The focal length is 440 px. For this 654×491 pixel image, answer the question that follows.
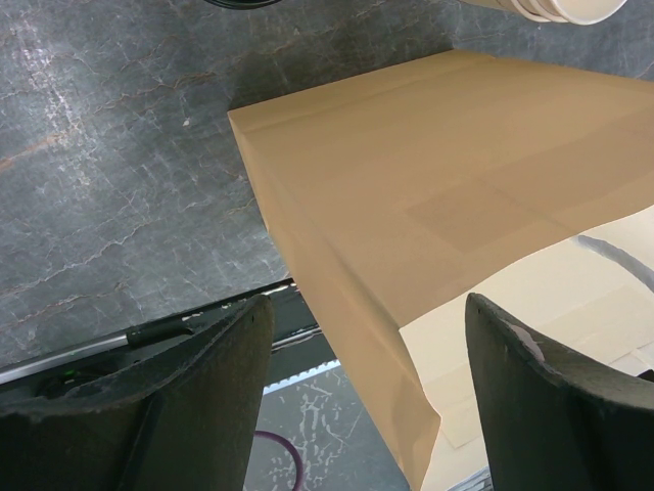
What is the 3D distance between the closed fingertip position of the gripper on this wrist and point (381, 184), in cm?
6.4

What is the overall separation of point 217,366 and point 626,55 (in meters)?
0.565

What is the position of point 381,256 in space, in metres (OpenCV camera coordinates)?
(0.019, 0.004, 0.151)

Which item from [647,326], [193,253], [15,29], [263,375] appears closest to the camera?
[263,375]

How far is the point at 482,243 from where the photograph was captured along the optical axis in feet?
0.470

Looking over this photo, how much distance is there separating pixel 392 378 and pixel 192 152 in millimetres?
253

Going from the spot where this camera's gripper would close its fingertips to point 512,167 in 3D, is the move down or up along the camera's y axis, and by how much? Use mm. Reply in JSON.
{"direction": "up", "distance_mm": 52}

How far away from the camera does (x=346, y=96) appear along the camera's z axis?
307mm

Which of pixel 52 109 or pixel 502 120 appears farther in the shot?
pixel 52 109

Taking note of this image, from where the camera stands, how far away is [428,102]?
265 mm

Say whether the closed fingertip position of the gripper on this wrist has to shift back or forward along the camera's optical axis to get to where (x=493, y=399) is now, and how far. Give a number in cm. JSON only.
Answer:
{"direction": "back", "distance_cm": 4.0}

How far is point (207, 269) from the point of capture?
39.9cm

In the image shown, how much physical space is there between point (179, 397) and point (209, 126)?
0.973 ft

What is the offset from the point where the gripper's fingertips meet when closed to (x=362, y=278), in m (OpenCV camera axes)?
(-0.002, -0.008, -0.004)

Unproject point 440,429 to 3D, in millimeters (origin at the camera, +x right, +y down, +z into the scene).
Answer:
(54, 86, 202)

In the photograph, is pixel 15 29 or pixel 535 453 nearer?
pixel 535 453

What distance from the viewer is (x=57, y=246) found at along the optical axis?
1.141 feet

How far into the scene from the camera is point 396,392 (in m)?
0.171

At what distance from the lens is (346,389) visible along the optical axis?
527mm

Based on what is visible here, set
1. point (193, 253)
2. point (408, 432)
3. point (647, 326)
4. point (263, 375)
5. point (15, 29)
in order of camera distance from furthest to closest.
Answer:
point (193, 253) → point (15, 29) → point (647, 326) → point (408, 432) → point (263, 375)

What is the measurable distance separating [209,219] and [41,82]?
0.142m

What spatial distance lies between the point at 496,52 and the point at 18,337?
1.553 feet

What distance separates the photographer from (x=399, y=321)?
0.126 metres

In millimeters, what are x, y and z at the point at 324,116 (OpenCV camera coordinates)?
(-1, -82, 282)

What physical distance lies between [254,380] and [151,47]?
0.881 ft

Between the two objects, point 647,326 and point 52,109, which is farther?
point 52,109

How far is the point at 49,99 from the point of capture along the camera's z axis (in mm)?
305
